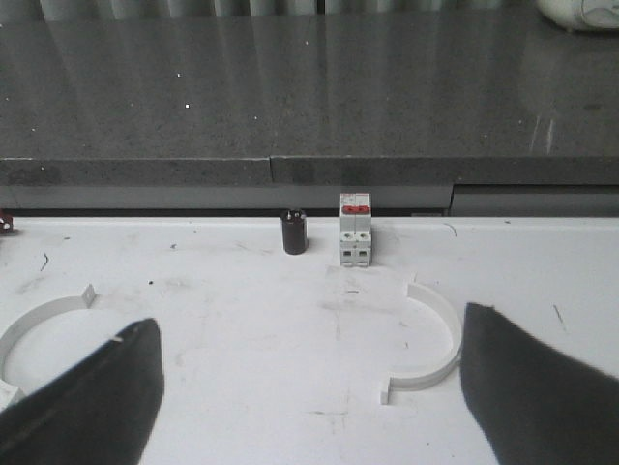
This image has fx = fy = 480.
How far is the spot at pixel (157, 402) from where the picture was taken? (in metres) 0.112 metres.
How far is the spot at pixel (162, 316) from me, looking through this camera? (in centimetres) 51.4 centimetres.
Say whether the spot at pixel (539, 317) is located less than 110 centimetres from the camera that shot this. Yes.
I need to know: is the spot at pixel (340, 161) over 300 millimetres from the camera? Yes.
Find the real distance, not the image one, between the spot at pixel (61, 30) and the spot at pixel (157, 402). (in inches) 45.7 inches.
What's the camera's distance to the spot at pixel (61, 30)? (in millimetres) 1052 millimetres.
